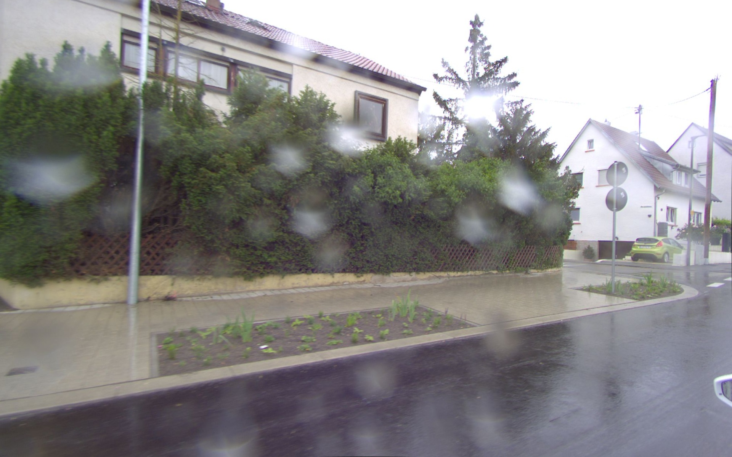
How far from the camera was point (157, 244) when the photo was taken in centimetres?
735

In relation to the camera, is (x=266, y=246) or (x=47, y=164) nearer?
(x=47, y=164)

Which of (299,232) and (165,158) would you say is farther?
(299,232)

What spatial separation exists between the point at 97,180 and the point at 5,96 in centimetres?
165

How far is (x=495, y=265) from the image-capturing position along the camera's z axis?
1213cm

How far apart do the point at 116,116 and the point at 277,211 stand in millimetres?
3164

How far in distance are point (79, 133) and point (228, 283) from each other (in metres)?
3.65

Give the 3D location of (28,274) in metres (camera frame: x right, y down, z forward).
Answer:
(-5.68, 0.69, 6.27)

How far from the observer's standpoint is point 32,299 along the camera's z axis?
6381 mm

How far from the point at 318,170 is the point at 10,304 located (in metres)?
5.78

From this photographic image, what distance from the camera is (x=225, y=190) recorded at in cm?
714

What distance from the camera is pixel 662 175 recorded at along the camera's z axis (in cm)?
2732

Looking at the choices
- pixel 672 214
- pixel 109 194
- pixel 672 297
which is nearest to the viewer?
pixel 109 194

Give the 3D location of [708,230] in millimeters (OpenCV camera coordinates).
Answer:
(20589, -30, 22720)

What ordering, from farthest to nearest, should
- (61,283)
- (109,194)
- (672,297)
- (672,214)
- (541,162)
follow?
1. (672,214)
2. (541,162)
3. (672,297)
4. (109,194)
5. (61,283)

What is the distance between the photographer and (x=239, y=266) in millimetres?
7968

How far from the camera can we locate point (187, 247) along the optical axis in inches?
301

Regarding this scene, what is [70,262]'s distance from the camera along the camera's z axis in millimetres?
6882

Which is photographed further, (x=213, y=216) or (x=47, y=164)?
(x=213, y=216)

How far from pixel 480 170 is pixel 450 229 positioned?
2.09 meters

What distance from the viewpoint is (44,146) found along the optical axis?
19.5 feet

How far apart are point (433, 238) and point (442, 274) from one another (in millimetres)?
1199

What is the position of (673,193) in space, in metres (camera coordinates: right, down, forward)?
(22.26, -2.67, 27.37)
